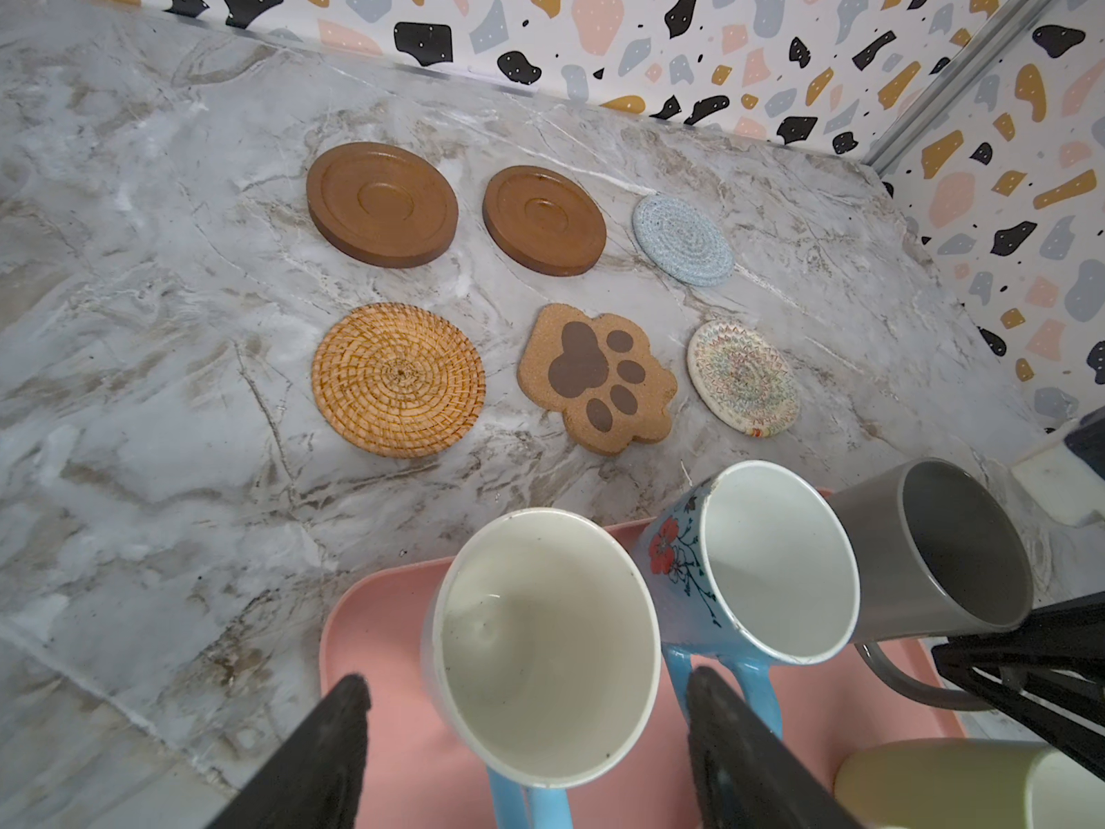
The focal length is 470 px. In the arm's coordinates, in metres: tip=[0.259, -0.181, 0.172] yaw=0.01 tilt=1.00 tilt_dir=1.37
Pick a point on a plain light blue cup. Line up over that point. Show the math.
Plain light blue cup: at (544, 631)
Spot straight below the gripper: (424, 700)
Error right in the image ≈ 0.054 m
Error up in the image ≈ 0.028 m
Image right, in the arm's axes = (cos(yaw), sin(yaw)) = (cos(0.01), sin(0.01)) = (1.000, 0.010)
Image up, in the arm's axes = (-sin(yaw), cos(yaw)) = (-0.010, 1.000)
Move = error right · image right + error up · image up = 0.054 · (1.000, 0.010) + 0.028 · (-0.010, 1.000) = (0.054, 0.029) m
Goal = tip + move = (0.259, -0.181) + (0.054, 0.029) = (0.313, -0.152) m
Distance to move = √(0.054² + 0.029²) = 0.061 m
Lined up before moving (within 0.02 m)? 0.061 ≥ 0.02, so no
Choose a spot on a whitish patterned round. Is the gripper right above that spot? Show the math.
Whitish patterned round: at (742, 377)
Spot straight below the gripper: (424, 700)
Error right in the image ≈ 0.240 m
Error up in the image ≈ 0.222 m
Image right, in the arm's axes = (cos(yaw), sin(yaw)) = (cos(0.01), sin(0.01)) = (1.000, 0.010)
Image up, in the arm's axes = (-sin(yaw), cos(yaw)) = (-0.010, 1.000)
Move = error right · image right + error up · image up = 0.240 · (1.000, 0.010) + 0.222 · (-0.010, 1.000) = (0.238, 0.224) m
Goal = tip + move = (0.259, -0.181) + (0.238, 0.224) = (0.497, 0.043) m
Distance to move = √(0.238² + 0.224²) = 0.327 m
Lined up (within 0.02 m)? 0.327 ≥ 0.02, so no
